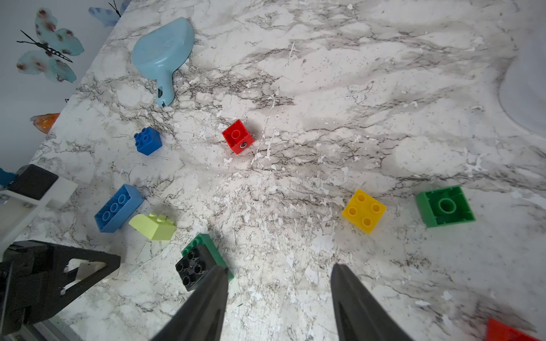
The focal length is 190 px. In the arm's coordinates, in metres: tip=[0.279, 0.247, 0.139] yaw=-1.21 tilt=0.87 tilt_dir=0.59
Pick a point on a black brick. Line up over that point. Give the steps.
Black brick: at (190, 267)
Spot straight below the gripper: (305, 263)
Error right in the picture ≈ -0.119 m
Error up in the picture ≈ -0.004 m
Picture right, in the arm's axes = (cos(yaw), sin(yaw)) = (cos(-1.21), sin(-1.21)) = (0.353, -0.936)
Picture up, in the arm's axes = (-sin(yaw), cos(yaw)) = (0.936, 0.353)
Move = error right × picture right + error up × picture up = -0.119 × (0.353, -0.936) + (-0.004) × (0.936, 0.353) = (-0.046, 0.110) m
Target = tip + move = (0.279, 0.247) + (-0.046, 0.110) = (0.233, 0.357) m
Length of the move = √((-0.046)² + 0.110²) = 0.119 m
Already lined up (within 0.02 m)? 0.119 ≥ 0.02, so no
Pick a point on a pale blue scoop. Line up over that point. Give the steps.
Pale blue scoop: at (163, 56)
Spot straight below the gripper: (305, 263)
Error right in the picture ≈ -0.243 m
Error up in the picture ≈ 0.324 m
Picture right, in the arm's axes = (cos(yaw), sin(yaw)) = (cos(-1.21), sin(-1.21)) = (0.353, -0.936)
Picture up, in the arm's axes = (-sin(yaw), cos(yaw)) = (0.936, 0.353)
Move = error right × picture right + error up × picture up = -0.243 × (0.353, -0.936) + 0.324 × (0.936, 0.353) = (0.217, 0.342) m
Target = tip + move = (0.279, 0.247) + (0.217, 0.342) = (0.496, 0.589) m
Length of the move = √(0.217² + 0.342²) = 0.405 m
Already lined up (within 0.02 m)? 0.405 ≥ 0.02, so no
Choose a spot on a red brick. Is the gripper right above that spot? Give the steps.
Red brick: at (238, 137)
Spot straight below the gripper: (305, 263)
Error right in the picture ≈ -0.082 m
Error up in the picture ≈ 0.148 m
Picture right, in the arm's axes = (cos(yaw), sin(yaw)) = (cos(-1.21), sin(-1.21)) = (0.353, -0.936)
Picture up, in the arm's axes = (-sin(yaw), cos(yaw)) = (0.936, 0.353)
Move = error right × picture right + error up × picture up = -0.082 × (0.353, -0.936) + 0.148 × (0.936, 0.353) = (0.110, 0.129) m
Target = tip + move = (0.279, 0.247) + (0.110, 0.129) = (0.389, 0.376) m
Length of the move = √(0.110² + 0.129²) = 0.170 m
Lined up (within 0.02 m)? 0.170 ≥ 0.02, so no
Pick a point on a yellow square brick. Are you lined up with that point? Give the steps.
Yellow square brick: at (364, 210)
Spot straight below the gripper: (305, 263)
Error right in the picture ≈ 0.065 m
Error up in the picture ≈ 0.049 m
Picture right, in the arm's axes = (cos(yaw), sin(yaw)) = (cos(-1.21), sin(-1.21)) = (0.353, -0.936)
Picture up, in the arm's axes = (-sin(yaw), cos(yaw)) = (0.936, 0.353)
Move = error right × picture right + error up × picture up = 0.065 × (0.353, -0.936) + 0.049 × (0.936, 0.353) = (0.069, -0.044) m
Target = tip + move = (0.279, 0.247) + (0.069, -0.044) = (0.348, 0.203) m
Length of the move = √(0.069² + (-0.044)²) = 0.082 m
Lined up (within 0.02 m)? 0.082 ≥ 0.02, so no
